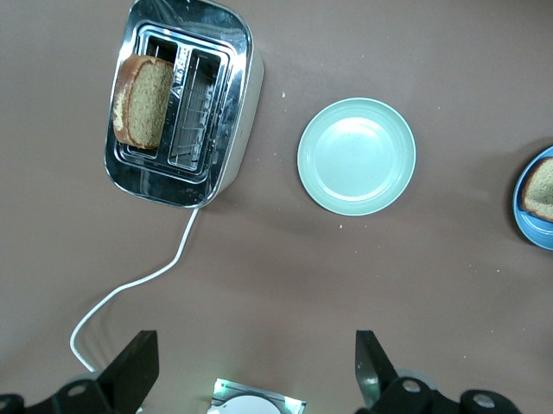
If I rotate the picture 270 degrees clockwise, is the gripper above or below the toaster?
Above
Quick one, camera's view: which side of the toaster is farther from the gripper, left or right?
Left
